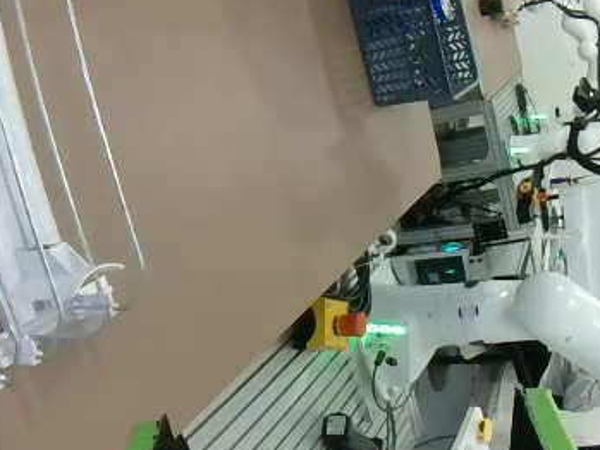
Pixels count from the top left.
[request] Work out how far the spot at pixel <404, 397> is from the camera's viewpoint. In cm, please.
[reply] 124.4
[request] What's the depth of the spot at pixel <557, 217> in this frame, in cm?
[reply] 276.9
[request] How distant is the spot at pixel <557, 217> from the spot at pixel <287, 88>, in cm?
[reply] 238.8
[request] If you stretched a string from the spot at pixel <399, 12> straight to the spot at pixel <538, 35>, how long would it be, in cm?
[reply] 301.8
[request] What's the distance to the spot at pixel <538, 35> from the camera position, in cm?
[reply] 345.9
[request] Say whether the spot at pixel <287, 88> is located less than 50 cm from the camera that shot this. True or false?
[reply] false
